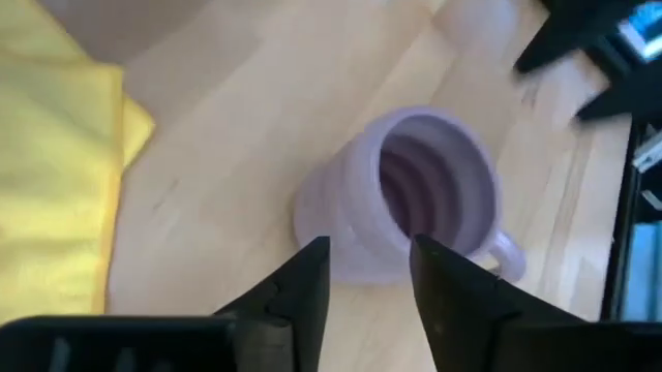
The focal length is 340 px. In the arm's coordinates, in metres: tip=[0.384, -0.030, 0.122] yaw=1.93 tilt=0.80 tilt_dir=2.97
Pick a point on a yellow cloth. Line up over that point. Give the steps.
Yellow cloth: at (74, 128)
Spot straight below the gripper: (261, 273)
Offset right in the picture: about -0.111 m
Offset up in the picture: about 0.072 m
Picture right, in the arm's axes = (cos(yaw), sin(yaw)) = (cos(1.93), sin(1.93)) = (-0.352, 0.936)
Picture up, in the arm's axes = (-sin(yaw), cos(yaw)) = (-0.936, -0.352)
Move = offset right * picture right + offset up * picture up = -0.111 * (-0.352, 0.936) + 0.072 * (-0.936, -0.352) = (-0.028, -0.129) m
Goal = tip + move = (0.384, -0.030) + (-0.028, -0.129) = (0.356, -0.159) m
Length of the move = sqrt((-0.028)^2 + (-0.129)^2) = 0.132 m
Lined up before the move (within 0.02 m)? 0.132 >= 0.02, so no
